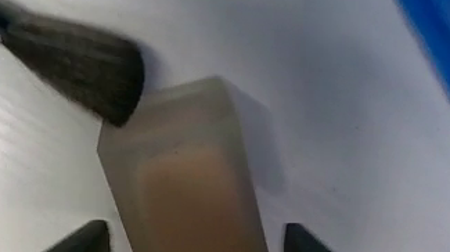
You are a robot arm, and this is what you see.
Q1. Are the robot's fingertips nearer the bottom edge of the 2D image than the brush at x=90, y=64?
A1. yes

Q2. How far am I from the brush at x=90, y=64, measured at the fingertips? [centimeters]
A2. 5.5 cm

